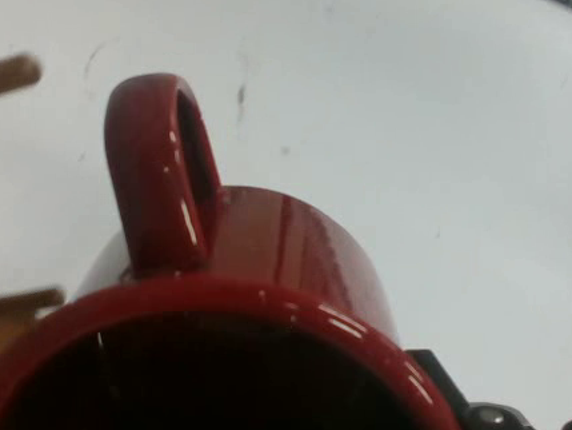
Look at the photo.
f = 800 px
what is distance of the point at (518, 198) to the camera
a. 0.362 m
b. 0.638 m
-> b
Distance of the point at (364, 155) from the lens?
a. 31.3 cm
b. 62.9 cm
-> b
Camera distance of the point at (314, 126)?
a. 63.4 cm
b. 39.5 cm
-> a
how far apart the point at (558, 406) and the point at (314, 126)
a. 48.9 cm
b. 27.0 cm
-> b
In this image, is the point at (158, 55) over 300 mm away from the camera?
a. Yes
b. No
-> a
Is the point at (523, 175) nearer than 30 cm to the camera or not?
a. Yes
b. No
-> b
